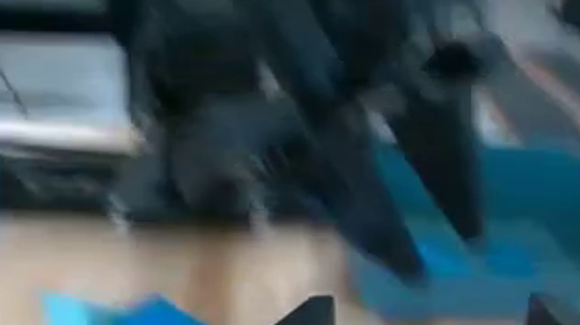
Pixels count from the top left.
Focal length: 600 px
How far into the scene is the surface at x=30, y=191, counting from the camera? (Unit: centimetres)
49.4 centimetres

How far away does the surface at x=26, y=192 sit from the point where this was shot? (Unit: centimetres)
49.1 centimetres

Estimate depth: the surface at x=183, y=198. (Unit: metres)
0.480 metres

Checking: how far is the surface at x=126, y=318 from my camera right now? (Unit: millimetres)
353 millimetres

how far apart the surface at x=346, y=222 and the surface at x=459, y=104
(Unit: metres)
0.081 metres

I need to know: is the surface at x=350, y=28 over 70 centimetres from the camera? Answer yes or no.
no

